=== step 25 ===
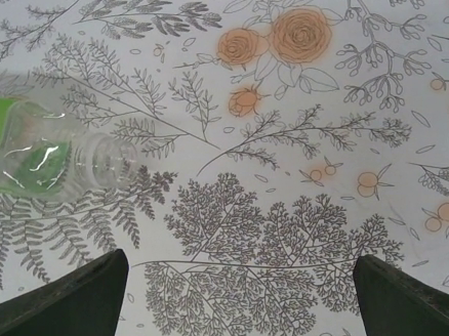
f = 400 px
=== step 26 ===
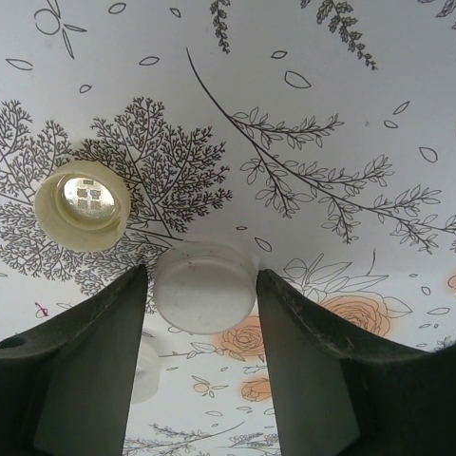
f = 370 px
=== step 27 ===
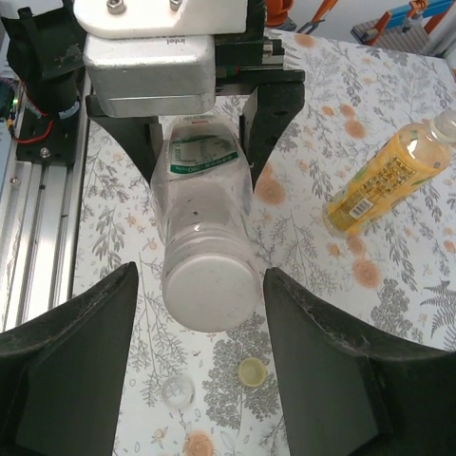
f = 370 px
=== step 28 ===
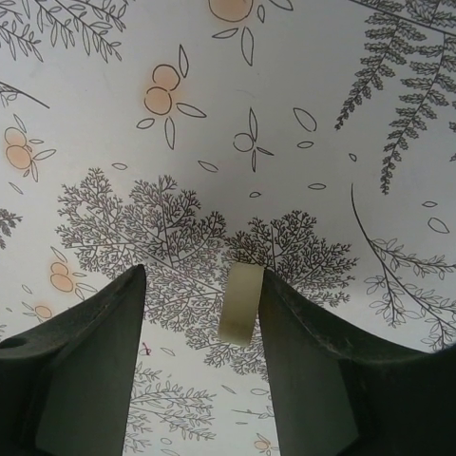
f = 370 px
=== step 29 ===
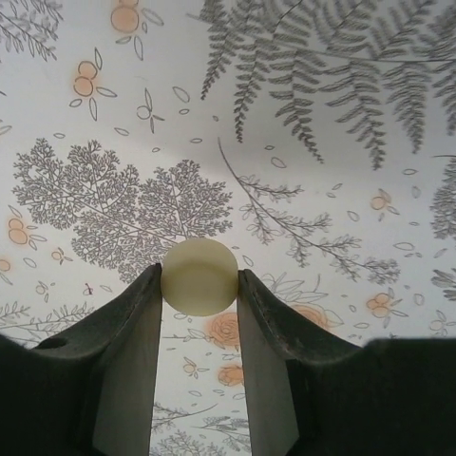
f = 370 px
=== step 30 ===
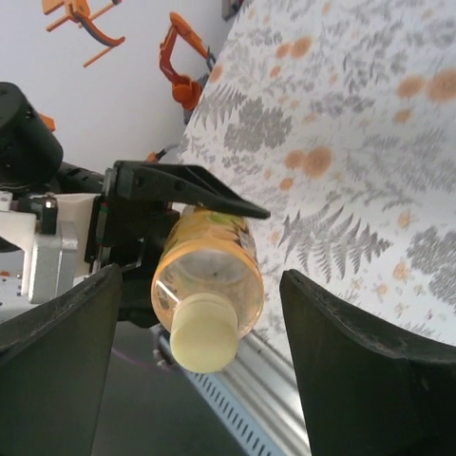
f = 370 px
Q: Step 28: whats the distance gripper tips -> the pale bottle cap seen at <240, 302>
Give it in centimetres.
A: 2.2
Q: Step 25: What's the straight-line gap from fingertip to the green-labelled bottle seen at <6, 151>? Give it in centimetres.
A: 15.8
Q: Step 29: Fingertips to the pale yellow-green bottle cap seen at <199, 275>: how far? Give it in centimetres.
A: 1.2
